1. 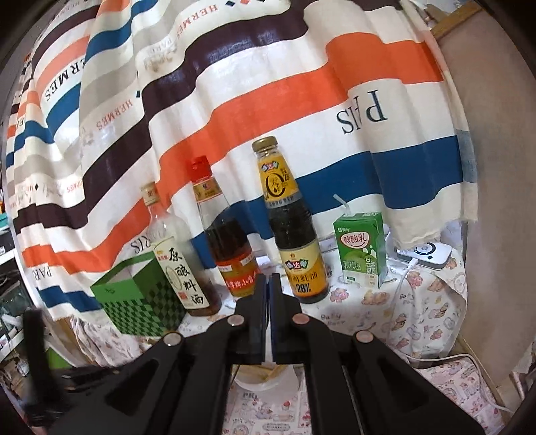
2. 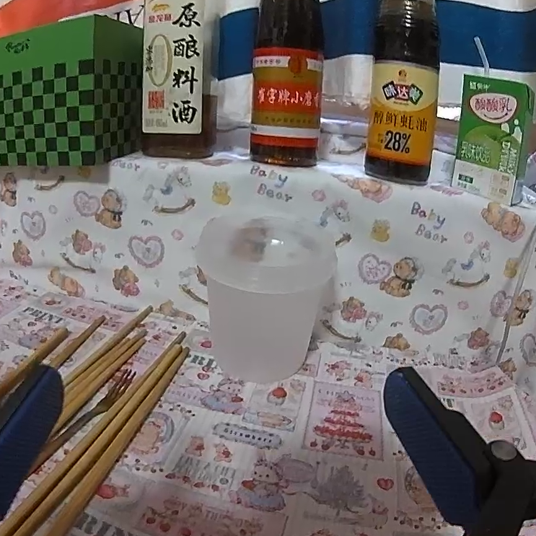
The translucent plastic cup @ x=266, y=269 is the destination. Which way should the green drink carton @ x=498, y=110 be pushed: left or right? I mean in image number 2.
Left.
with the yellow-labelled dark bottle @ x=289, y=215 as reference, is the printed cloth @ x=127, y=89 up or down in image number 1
Up.
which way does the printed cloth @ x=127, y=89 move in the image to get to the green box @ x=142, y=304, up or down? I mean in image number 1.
Down.
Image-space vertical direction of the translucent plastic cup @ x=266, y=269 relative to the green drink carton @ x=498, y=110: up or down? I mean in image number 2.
Down.
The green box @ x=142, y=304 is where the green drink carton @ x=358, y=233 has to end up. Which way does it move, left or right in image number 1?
Left.
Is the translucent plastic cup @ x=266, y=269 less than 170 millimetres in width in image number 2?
Yes.
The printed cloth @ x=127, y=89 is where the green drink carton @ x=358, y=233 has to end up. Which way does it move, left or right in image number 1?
Left.
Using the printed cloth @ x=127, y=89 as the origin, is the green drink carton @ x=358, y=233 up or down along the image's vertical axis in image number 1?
Down.
